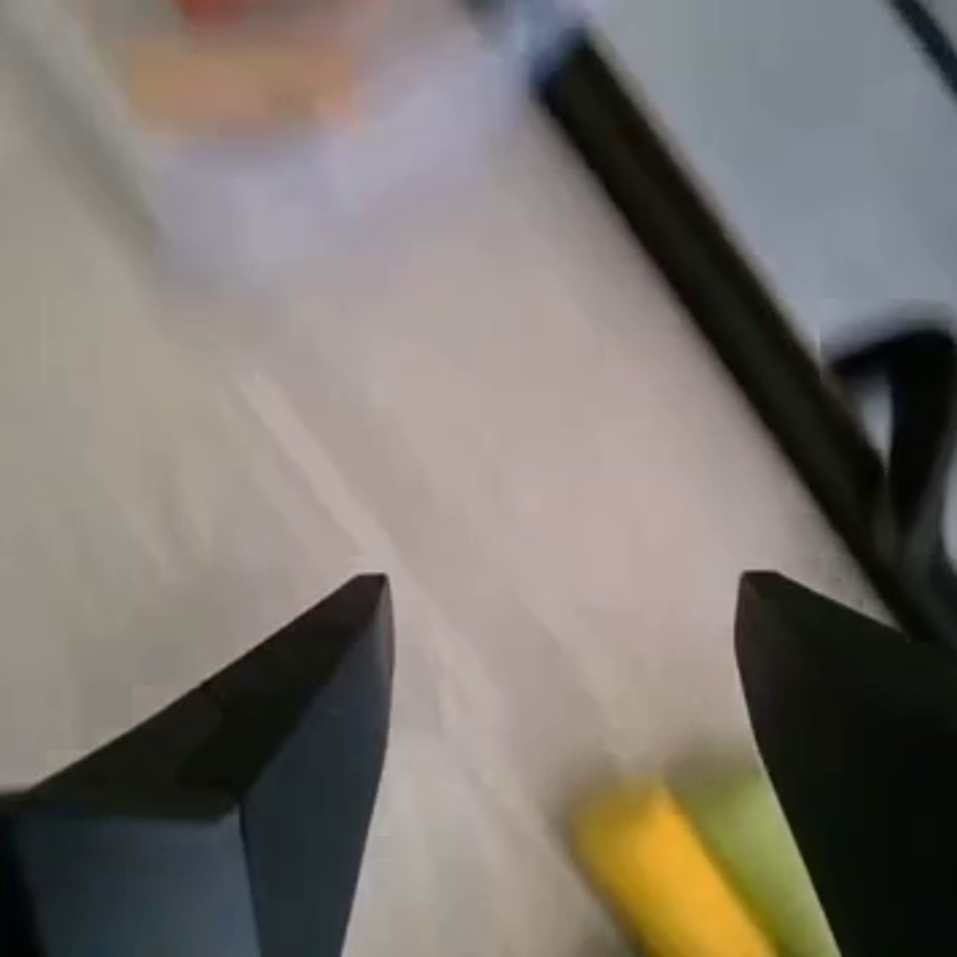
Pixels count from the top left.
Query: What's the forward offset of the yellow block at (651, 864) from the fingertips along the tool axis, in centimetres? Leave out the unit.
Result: 8.5
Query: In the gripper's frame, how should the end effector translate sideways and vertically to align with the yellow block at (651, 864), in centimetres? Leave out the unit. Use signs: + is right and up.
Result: 3.6, -12.2
